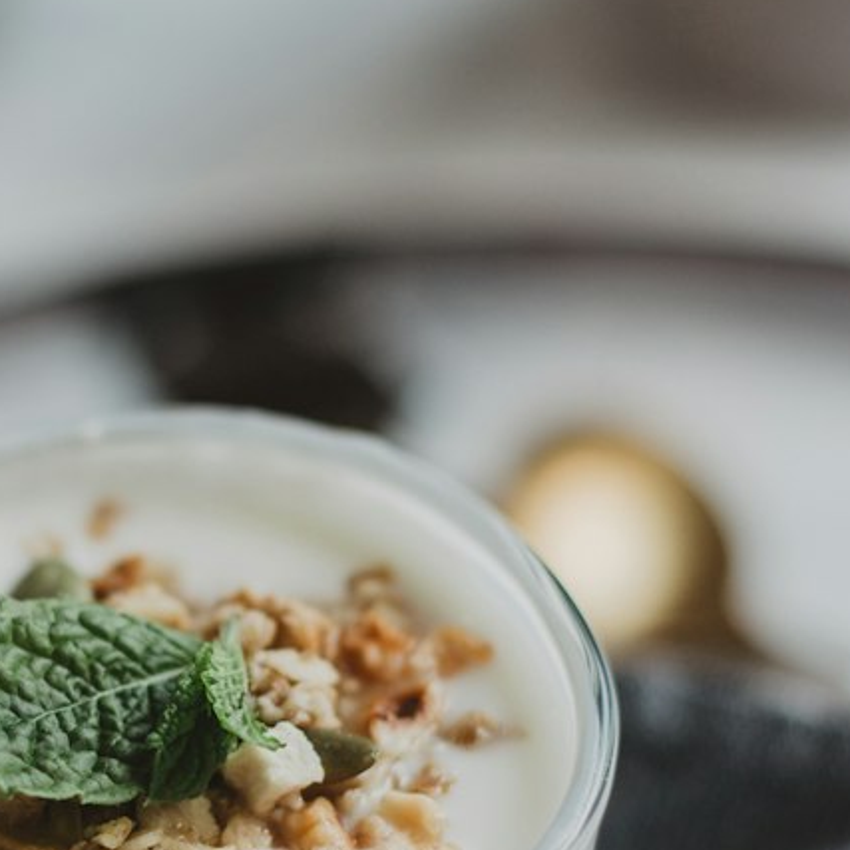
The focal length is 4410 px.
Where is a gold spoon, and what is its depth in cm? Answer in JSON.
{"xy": [632, 546], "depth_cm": 53.3}
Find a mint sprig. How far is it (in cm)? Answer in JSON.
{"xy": [80, 703], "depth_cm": 38.5}
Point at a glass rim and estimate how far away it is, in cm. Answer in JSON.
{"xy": [225, 426], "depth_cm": 42.3}
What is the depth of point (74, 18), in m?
0.669
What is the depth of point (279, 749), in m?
0.387
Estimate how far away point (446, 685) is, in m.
0.404
